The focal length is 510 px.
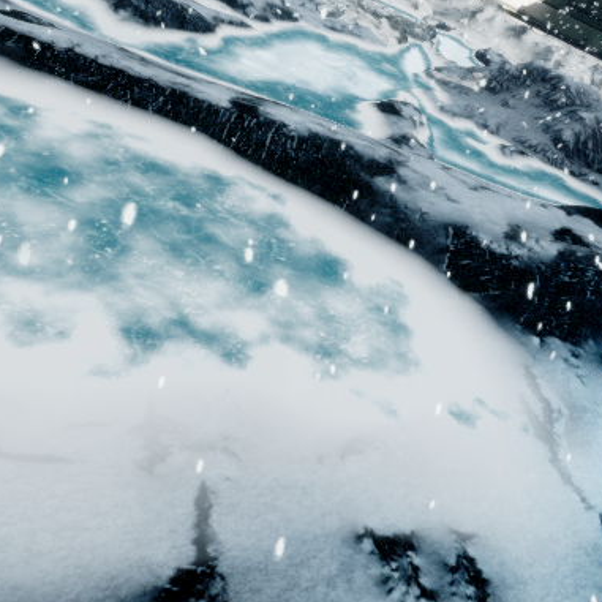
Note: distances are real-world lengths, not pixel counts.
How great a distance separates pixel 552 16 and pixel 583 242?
79.0 feet

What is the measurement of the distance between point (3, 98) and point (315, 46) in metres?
9.13

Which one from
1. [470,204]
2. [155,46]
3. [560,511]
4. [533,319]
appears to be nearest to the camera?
[560,511]

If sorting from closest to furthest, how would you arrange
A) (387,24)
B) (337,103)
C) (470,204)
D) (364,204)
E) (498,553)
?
(498,553) → (364,204) → (470,204) → (337,103) → (387,24)

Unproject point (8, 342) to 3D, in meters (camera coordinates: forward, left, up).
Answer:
(4.45, 2.32, -0.38)

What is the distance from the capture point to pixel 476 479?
4.30 meters

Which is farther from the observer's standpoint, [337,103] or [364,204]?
[337,103]

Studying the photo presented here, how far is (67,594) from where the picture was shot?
285 cm

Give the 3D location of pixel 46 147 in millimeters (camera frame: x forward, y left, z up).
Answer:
(6869, 2955, 1744)

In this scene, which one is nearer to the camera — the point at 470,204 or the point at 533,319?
the point at 533,319

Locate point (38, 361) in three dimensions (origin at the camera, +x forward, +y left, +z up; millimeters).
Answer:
(4346, 2057, -519)

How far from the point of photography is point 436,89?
47.5 ft

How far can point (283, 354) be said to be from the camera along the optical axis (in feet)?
16.8

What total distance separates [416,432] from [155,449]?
7.58ft

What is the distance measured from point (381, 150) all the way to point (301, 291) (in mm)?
3668

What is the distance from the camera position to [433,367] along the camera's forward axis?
217 inches

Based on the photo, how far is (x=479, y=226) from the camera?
7.57 metres

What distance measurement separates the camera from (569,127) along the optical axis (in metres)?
13.0

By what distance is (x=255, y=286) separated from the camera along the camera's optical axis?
590 cm

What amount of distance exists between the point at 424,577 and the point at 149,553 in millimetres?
1863

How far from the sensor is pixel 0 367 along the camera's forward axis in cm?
422

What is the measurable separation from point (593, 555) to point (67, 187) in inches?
263
